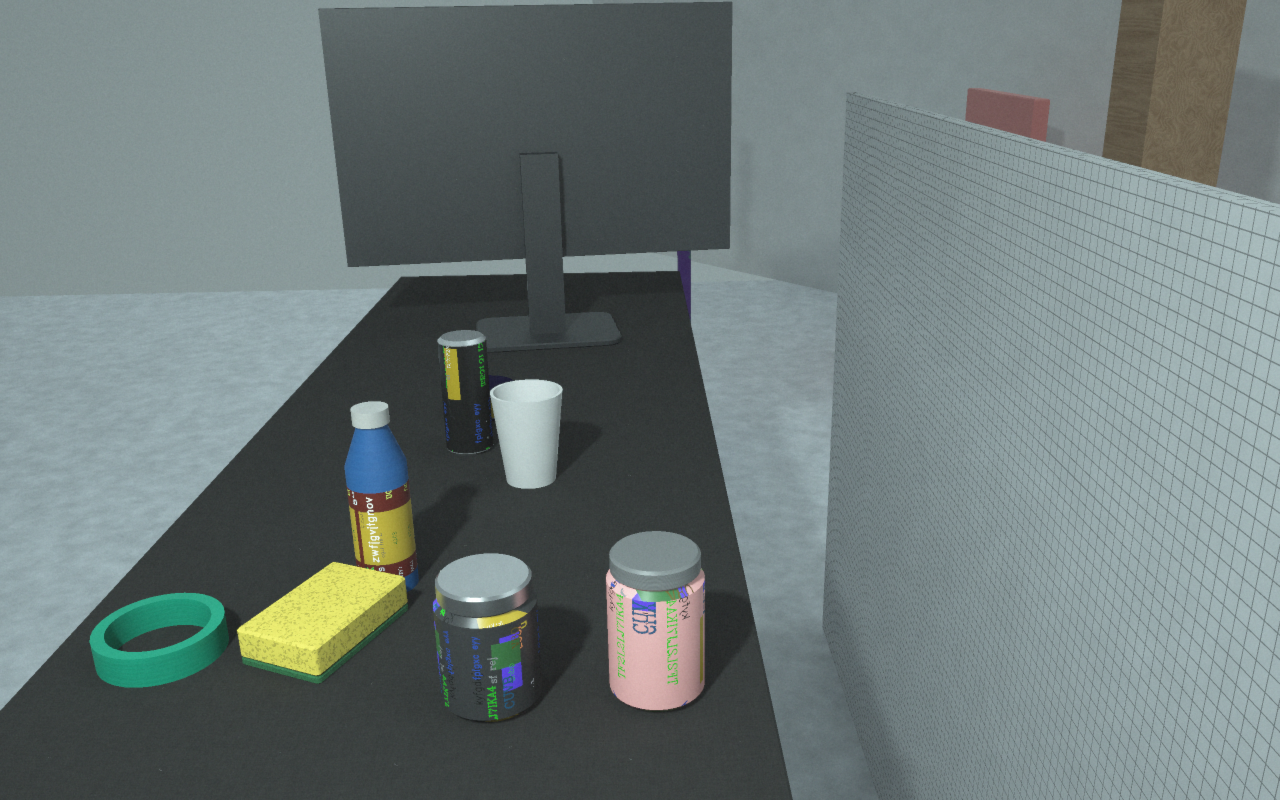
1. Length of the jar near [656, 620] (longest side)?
approx. 4.8 in
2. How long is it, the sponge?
approx. 4.8 in
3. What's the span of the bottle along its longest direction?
approx. 5.7 in
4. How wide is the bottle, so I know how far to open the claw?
approx. 1.9 in
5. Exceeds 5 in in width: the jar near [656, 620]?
no
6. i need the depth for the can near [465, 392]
approx. 44.8 in
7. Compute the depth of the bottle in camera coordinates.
approx. 33.3 in
